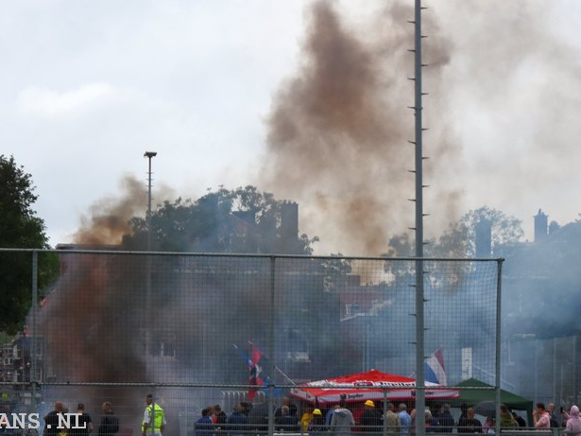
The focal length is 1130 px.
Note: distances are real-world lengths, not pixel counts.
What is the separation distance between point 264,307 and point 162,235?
2768cm

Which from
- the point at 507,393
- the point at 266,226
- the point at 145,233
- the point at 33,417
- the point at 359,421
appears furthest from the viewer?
the point at 145,233

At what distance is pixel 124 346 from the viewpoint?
544 inches

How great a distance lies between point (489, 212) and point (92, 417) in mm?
42349

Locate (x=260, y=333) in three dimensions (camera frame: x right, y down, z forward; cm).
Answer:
(-38, 143, 1401)

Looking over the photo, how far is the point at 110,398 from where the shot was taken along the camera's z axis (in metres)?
14.2

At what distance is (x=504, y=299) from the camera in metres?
36.0

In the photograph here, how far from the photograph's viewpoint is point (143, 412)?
14.3 meters

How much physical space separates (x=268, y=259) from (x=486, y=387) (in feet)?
10.4

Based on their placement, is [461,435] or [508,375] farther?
[508,375]

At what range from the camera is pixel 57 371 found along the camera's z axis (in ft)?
46.0

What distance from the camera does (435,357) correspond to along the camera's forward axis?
14395mm

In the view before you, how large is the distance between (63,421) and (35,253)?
7.15 feet

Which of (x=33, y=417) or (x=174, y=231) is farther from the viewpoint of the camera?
(x=174, y=231)

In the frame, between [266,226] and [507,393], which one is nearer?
[507,393]

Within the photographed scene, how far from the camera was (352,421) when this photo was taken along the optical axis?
16569 mm

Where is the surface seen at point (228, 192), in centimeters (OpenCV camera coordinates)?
(-231, -94, 4171)

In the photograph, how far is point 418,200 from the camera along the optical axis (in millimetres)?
18811

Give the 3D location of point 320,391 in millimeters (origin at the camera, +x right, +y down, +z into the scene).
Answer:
(422, 2412, 15714)

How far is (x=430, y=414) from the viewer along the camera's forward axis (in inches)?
628

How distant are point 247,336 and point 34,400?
2716mm

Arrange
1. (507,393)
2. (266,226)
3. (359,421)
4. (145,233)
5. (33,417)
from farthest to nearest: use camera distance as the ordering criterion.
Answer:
1. (145,233)
2. (266,226)
3. (507,393)
4. (359,421)
5. (33,417)

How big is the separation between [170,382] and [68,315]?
1521 mm
